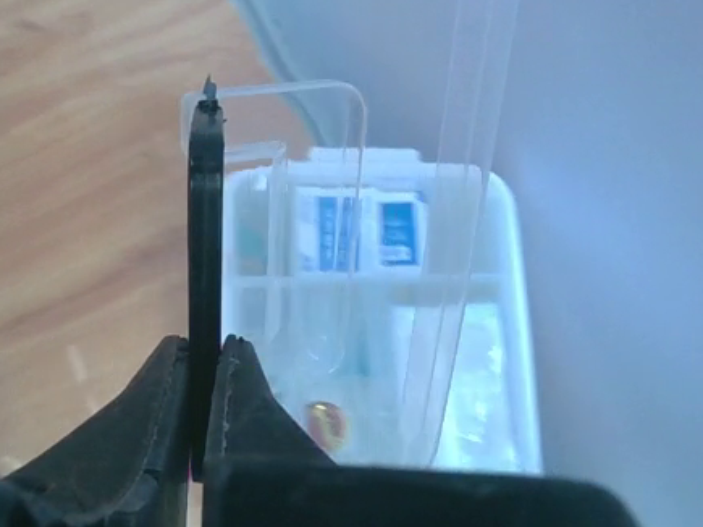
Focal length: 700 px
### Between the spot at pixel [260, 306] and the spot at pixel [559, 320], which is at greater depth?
the spot at pixel [559, 320]

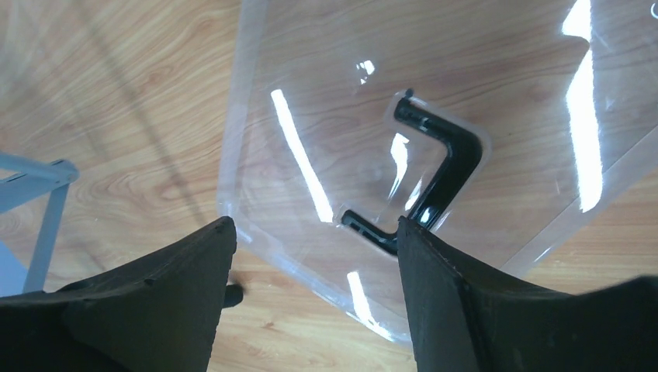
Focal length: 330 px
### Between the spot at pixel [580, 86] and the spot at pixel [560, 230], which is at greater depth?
the spot at pixel [560, 230]

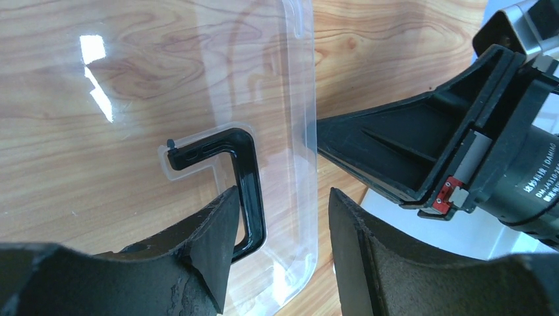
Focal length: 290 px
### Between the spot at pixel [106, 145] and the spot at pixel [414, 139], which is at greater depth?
the spot at pixel [414, 139]

